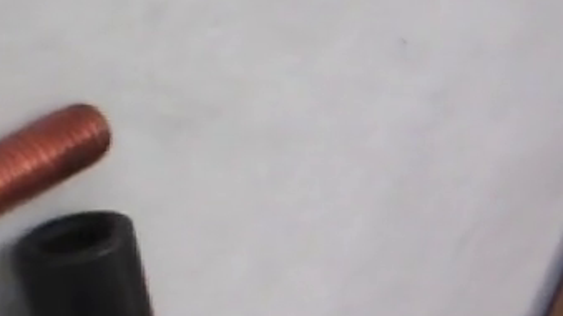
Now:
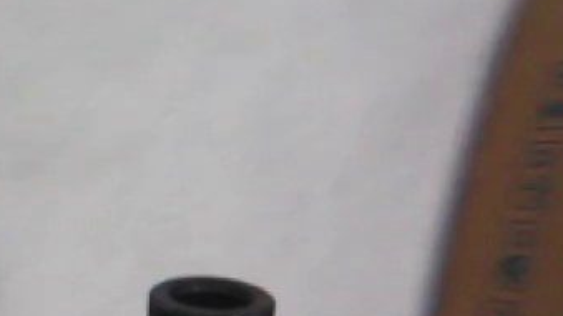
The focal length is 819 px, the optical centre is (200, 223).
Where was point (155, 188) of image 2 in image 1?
[250, 201]
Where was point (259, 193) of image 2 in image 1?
[345, 229]
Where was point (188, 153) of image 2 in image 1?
[290, 170]
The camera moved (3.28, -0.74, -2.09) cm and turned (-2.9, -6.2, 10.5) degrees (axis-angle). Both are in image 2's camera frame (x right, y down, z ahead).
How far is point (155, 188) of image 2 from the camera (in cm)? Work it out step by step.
Same point in image 1: (250, 201)
Lens distortion: small
Corrected for the turn = (250, 201) rotated by (2.9, 6.2, -10.5) degrees = (331, 142)
Shift in x = 331 - 155 = 176 px
Pixels from centre = 331 - 200 = 131 px
Depth = (focal length * move right - pixels from centre * move ahead) / shift = (819 * 3.28 - 131 * (-2.09)) / 176 = (2686.32 - (-273.79)) / 176 = 2960.11 / 176 = 16.8 cm
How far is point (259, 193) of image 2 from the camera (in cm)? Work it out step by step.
Same point in image 1: (345, 229)
Lens distortion: small
Corrected for the turn = (345, 229) rotated by (2.9, 6.2, -10.5) degrees = (433, 152)
Shift in x = 433 - 259 = 174 px
Pixels from centre = 433 - 200 = 233 px
Depth = (focal length * move right - pixels from centre * move ahead) / shift = (819 * 3.28 - 233 * (-2.09)) / 174 = (2686.32 - (-486.97)) / 174 = 3173.29 / 174 = 18.2 cm
